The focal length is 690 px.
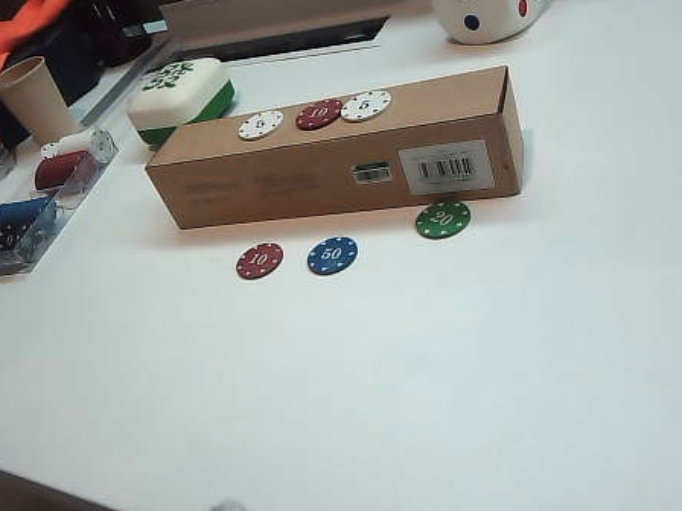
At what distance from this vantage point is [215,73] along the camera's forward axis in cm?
72.2

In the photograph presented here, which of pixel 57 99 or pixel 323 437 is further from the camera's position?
pixel 57 99

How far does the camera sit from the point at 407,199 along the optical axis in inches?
20.25

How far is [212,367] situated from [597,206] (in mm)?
270

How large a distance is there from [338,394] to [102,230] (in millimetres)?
347

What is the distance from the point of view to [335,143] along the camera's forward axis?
0.50 m

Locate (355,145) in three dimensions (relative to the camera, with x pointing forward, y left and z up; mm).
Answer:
(493, -10, 79)

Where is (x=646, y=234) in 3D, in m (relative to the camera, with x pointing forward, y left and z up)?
(0.422, -0.178, 0.012)

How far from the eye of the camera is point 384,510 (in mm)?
342

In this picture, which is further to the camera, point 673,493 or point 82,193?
point 82,193

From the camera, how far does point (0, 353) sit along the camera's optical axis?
1.799 ft

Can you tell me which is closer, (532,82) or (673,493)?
(673,493)

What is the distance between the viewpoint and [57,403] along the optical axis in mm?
480

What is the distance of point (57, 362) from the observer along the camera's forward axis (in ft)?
1.69

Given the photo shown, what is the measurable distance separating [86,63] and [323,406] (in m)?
0.74

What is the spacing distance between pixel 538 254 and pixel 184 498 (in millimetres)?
255

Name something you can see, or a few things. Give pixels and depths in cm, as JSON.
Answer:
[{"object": "blue chip", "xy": [334, 253], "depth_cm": 50.3}, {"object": "brown carton", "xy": [334, 151], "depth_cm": 50.2}, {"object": "red chip", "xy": [258, 262], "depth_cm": 52.6}, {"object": "green chip", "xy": [443, 218], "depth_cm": 49.1}]

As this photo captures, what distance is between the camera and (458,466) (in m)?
0.35
